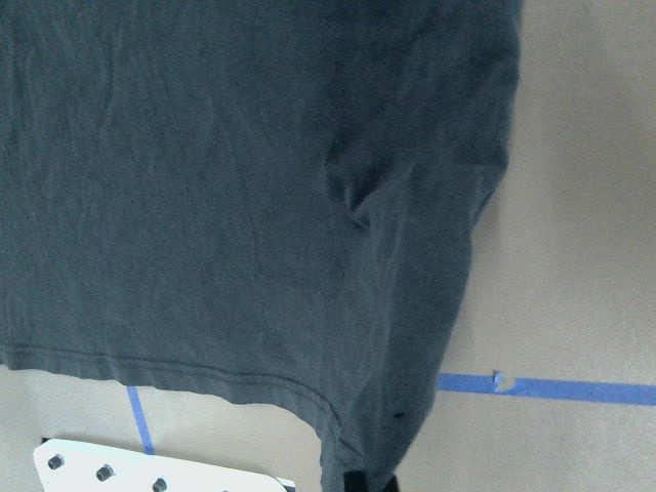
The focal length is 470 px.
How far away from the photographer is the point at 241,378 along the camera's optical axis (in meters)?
0.300

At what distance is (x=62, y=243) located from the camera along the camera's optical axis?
0.343 meters

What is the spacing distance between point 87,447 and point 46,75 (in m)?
0.287

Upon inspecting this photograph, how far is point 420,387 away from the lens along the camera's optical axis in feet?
0.594

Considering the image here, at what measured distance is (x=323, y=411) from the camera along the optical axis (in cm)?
28.3

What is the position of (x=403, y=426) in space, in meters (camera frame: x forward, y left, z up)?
(0.168, -0.026, -0.065)

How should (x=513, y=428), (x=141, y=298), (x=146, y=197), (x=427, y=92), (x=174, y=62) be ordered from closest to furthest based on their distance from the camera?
(x=427, y=92) < (x=513, y=428) < (x=174, y=62) < (x=146, y=197) < (x=141, y=298)

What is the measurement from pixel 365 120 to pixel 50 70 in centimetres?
21.8

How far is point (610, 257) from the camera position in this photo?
20.4 cm

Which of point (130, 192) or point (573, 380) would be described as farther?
point (130, 192)

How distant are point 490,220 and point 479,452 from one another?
126 millimetres

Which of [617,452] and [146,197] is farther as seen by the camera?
[146,197]

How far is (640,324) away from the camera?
0.205 meters

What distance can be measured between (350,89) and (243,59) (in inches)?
2.42

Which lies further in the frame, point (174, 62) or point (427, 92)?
point (174, 62)

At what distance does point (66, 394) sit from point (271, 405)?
7.84 inches

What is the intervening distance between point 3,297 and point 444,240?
14.76 inches

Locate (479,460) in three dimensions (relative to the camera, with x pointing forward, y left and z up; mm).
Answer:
(253, -80, -116)

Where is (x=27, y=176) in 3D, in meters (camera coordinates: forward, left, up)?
(0.341, 0.218, 0.049)

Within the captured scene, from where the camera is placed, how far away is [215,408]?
1.064ft

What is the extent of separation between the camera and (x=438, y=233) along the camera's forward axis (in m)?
0.212

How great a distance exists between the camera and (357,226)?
0.244 m

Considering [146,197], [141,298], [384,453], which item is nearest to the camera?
[384,453]
